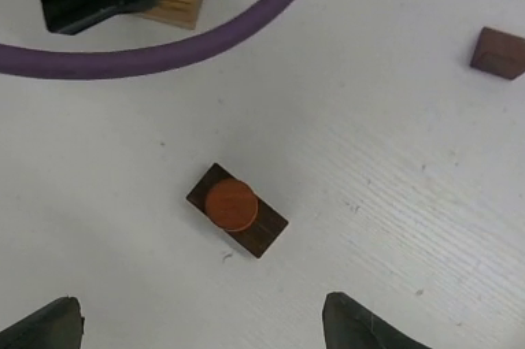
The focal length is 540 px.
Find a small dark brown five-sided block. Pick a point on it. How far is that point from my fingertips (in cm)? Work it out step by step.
Where the fingertips would meet: at (201, 306), depth ≈ 14.9 cm
Small dark brown five-sided block: at (502, 54), depth ≈ 32.5 cm
Ahead = object depth - fingertip depth = 32.5 - 14.9 = 17.6 cm
Right of the fingertips ≈ 17.6 cm
Down from the fingertips ≈ -13.0 cm
Straight-line distance = √(ahead² + right² + down²) = √(17.6² + 17.6² + (-13.0)²) = 28.1 cm
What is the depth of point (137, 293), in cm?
36.7
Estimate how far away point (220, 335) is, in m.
0.361
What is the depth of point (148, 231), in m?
0.367
